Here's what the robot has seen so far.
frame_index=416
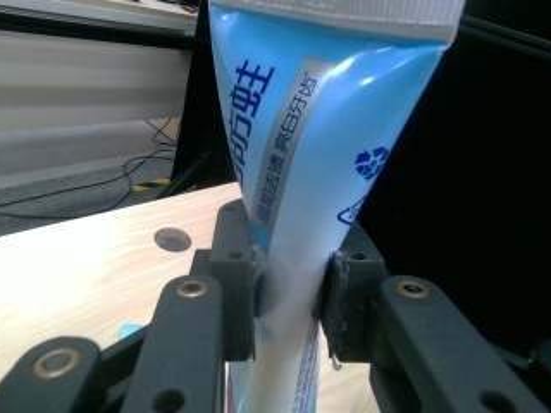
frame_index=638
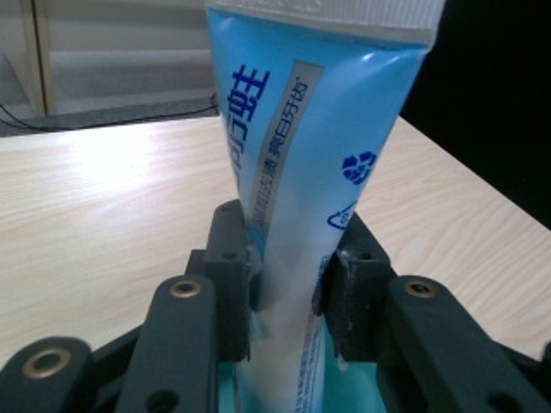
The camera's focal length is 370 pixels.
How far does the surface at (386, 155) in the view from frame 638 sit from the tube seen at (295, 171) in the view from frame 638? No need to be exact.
About 438 mm.
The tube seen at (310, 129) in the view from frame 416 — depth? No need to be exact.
About 68 mm.
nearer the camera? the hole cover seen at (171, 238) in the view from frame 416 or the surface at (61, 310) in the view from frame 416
The surface at (61, 310) in the view from frame 416.
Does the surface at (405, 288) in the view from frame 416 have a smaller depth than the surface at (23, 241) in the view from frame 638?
Yes.
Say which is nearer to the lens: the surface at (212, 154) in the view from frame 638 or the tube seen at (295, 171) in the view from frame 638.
The tube seen at (295, 171) in the view from frame 638.
